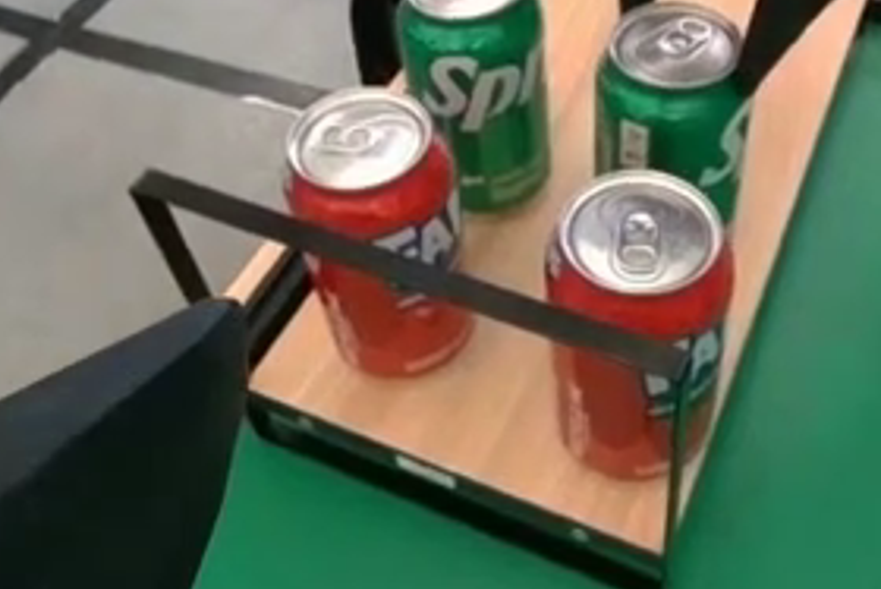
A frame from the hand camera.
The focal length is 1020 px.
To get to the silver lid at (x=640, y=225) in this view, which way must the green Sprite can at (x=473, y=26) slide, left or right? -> right
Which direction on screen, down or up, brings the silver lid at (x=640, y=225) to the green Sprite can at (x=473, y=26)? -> up
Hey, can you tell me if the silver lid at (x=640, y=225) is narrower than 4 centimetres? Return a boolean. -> False
